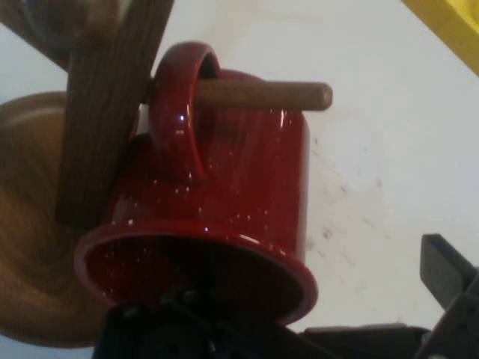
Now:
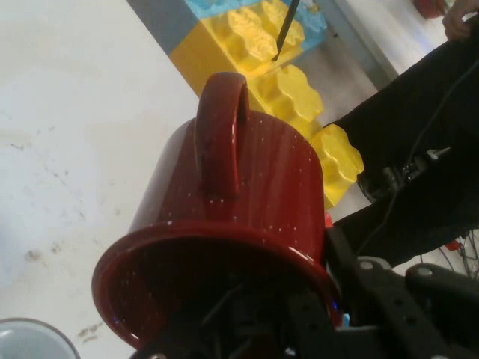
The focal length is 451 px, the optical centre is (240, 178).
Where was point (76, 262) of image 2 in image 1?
[351, 248]
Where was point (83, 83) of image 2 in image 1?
[307, 28]
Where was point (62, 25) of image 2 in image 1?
out of view
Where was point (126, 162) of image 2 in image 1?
[373, 117]
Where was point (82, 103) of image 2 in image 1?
[312, 52]
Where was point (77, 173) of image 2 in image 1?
[325, 137]
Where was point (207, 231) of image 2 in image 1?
moved
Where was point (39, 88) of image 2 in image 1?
[265, 42]
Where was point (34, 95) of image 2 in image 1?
[261, 51]
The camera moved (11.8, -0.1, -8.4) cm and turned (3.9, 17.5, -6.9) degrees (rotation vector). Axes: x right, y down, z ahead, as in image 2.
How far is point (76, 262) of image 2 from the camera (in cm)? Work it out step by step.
In image 1: (351, 248)
Lens distortion: small
Corrected for the turn = (351, 248) rotated by (-3.9, -17.5, 6.9) degrees = (201, 282)
Disparity in x = 201 - 76 = 125 px
Pixels from centre = 201 - 240 = -39 px
Depth = (focal length × move right - pixels from centre × move ahead) / disparity = (451 × 11.8 - (-39) × (-8.4)) / 125 = (5321.8 - 327.6) / 125 = 4994.2 / 125 = 40.0 cm
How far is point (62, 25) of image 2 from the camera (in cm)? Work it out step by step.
In image 1: out of view, so can't triangulate
Estimated depth ≈ 50.9 cm
